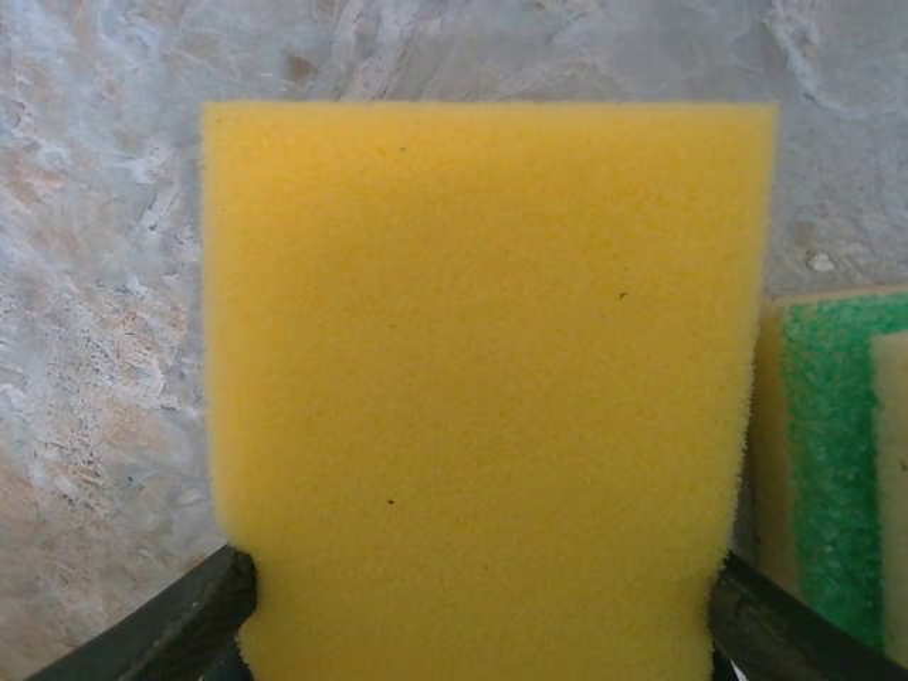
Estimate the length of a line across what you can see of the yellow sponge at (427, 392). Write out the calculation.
Physical size ≈ 7.1 cm
Edge pixels: (209, 392), (746, 392)
Size in pixels = 746 − 209 = 537 px
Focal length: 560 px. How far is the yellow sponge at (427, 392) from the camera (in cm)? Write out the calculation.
Distance from the camera = focal length × physical size / size in pixels = 560 × 7.1 / 537 = 7.4 cm
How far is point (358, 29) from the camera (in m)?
0.091
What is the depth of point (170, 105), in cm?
9.5
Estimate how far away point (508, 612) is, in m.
0.077
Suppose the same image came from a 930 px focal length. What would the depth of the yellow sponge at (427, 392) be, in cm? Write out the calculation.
Distance from the camera = focal length × physical size / size in pixels = 930 × 7.1 / 537 = 12.3 cm
